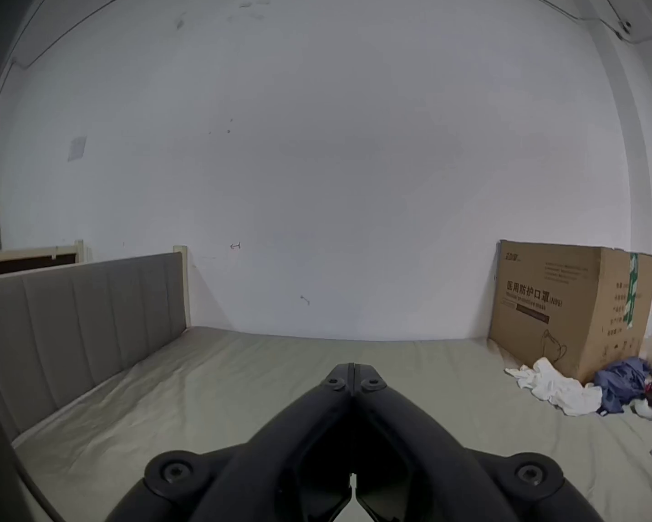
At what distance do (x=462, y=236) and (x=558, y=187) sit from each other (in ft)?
2.399

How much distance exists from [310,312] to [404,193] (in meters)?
0.678

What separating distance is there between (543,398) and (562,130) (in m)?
1.499

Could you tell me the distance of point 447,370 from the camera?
2.657 ft

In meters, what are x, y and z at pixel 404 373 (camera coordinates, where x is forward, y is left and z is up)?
(0.809, -0.264, -0.392)

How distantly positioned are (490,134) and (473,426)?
1.270m

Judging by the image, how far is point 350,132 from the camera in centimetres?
106.5

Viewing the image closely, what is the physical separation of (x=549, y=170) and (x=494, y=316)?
0.883 metres

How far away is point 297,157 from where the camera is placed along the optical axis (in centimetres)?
109.0

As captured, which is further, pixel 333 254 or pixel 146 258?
pixel 333 254

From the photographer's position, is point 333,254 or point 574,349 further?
point 333,254

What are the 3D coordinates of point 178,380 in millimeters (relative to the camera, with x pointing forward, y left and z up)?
(671, 464, -368)

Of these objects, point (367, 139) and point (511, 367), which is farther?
point (367, 139)

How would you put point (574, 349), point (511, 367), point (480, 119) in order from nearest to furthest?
point (574, 349) → point (511, 367) → point (480, 119)

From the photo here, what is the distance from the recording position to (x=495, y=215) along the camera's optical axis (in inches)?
41.71

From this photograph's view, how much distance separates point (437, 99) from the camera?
101.8 cm

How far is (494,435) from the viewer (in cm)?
44.4

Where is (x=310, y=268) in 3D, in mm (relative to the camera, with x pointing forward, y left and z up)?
(1133, 67, -32)

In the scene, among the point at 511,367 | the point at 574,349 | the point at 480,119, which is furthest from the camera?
the point at 480,119

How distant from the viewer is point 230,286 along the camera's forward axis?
45.65 inches

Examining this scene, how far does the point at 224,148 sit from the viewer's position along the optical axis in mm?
1102

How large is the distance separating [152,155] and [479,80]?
1.791 m

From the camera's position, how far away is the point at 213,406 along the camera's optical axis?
583 millimetres
